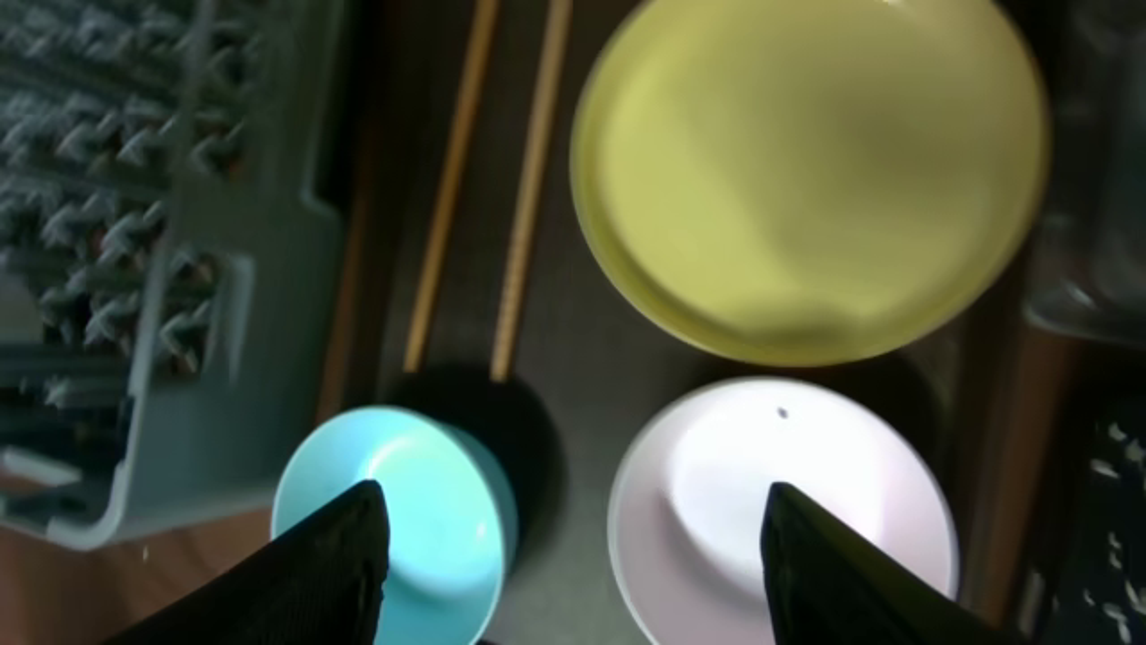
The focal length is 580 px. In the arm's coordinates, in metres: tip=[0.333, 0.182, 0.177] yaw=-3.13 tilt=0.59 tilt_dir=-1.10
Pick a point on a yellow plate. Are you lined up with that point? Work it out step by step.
Yellow plate: pixel (810, 133)
Going straight down, the gripper lands at: (675, 436)
Offset right in the picture ≈ 0.059 m
Offset up in the picture ≈ 0.133 m
Picture right, in the arm's axes = (cos(yaw), sin(yaw)) = (cos(-3.13), sin(-3.13)) = (-1.000, -0.012)
Picture up, in the arm's axes = (-sin(yaw), cos(yaw)) = (0.012, -1.000)
Move = offset right × picture right + offset up × picture up = 0.059 × (-1.000, -0.012) + 0.133 × (0.012, -1.000) = (-0.057, -0.134) m
New position = tip + move = (0.333, 0.182) + (-0.057, -0.134) = (0.276, 0.048) m
Distance to move = √((-0.057)² + (-0.134)²) = 0.146 m
Lined up (within 0.02 m)? 0.146 ≥ 0.02, so no
